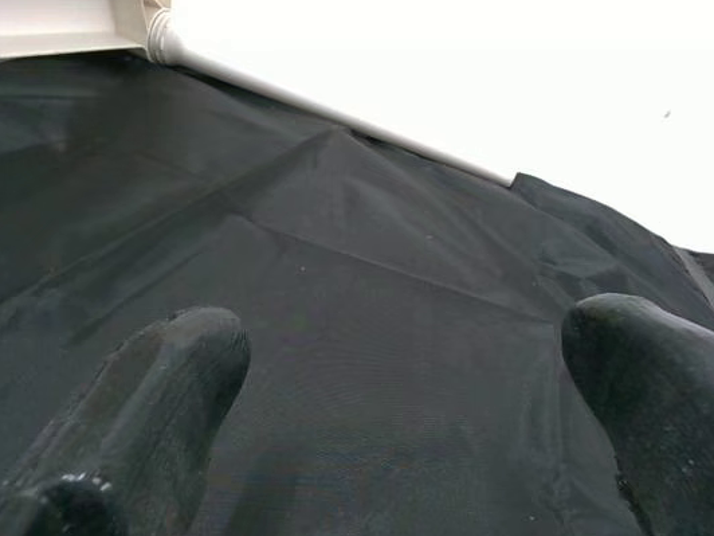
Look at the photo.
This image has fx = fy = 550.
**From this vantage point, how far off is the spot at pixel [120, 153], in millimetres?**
It's 314 mm away.

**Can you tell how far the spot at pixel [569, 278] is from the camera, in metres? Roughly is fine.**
I'd say 0.34 m.

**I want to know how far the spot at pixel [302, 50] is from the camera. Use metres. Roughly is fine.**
I'd estimate 0.52 m.

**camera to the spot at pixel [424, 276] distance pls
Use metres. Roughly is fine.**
Maybe 0.29 m.

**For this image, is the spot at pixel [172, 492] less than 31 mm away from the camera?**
No.

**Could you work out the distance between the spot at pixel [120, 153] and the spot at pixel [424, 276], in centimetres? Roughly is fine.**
Straight line: 19 cm.

